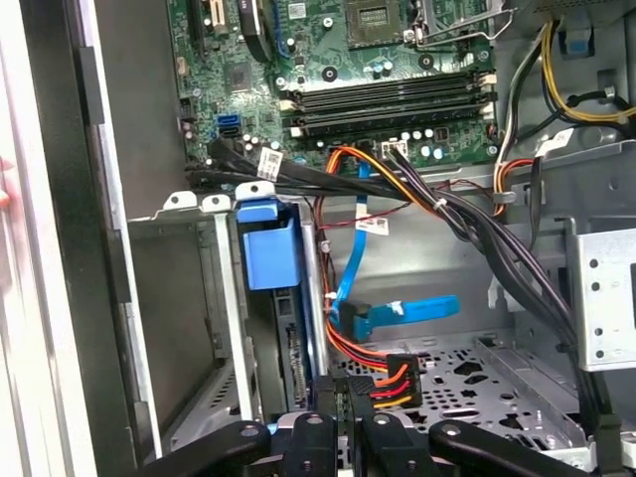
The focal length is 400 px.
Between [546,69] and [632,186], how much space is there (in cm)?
14.1

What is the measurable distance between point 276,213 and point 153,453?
121mm

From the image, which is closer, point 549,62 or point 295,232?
point 295,232

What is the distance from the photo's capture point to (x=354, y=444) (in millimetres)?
118

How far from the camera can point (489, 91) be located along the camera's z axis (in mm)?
289

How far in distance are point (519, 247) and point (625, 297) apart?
0.07m

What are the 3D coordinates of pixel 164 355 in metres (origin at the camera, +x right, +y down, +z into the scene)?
(-0.088, 0.065, 0.228)

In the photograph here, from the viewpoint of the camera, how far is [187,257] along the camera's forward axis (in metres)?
0.30

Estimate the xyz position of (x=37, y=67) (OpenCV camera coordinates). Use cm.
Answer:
(-11.2, -7.1, 15.7)

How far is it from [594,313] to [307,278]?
126mm

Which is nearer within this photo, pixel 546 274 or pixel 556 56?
pixel 546 274

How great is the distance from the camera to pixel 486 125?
0.30 m

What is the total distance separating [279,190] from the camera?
0.834 ft

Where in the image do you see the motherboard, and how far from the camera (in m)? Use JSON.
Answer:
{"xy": [328, 60], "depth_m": 0.305}

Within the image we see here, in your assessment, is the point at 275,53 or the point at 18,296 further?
the point at 18,296

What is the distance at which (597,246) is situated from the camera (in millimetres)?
166

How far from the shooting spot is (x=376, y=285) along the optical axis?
1.094ft

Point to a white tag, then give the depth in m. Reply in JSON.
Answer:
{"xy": [269, 164], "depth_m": 0.243}

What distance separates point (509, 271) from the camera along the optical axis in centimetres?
21.0

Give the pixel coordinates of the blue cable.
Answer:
[350, 269]
